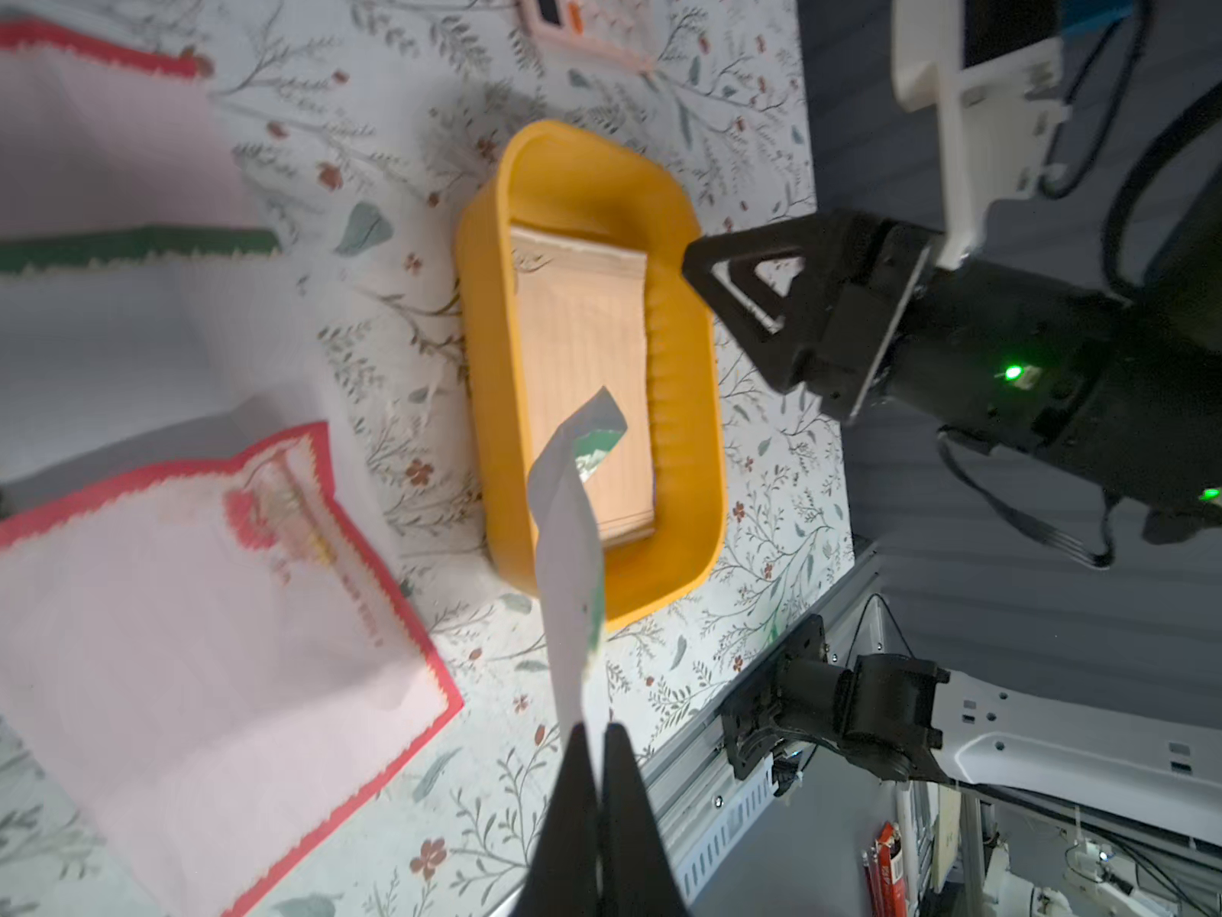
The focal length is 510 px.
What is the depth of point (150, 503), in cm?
18.4
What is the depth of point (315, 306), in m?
0.234
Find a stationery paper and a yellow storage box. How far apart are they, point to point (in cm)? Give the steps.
Stationery paper: at (181, 625), depth ≈ 19.2 cm
Yellow storage box: at (573, 186), depth ≈ 29.6 cm
Offset across the image ≈ 25.0 cm
Depth offset = 29.6 − 19.2 = 10.4 cm
Total distance = √(offset across the image² + depth offset²) = √(25.0² + 10.4²) = 27.1 cm
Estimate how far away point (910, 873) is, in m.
0.714
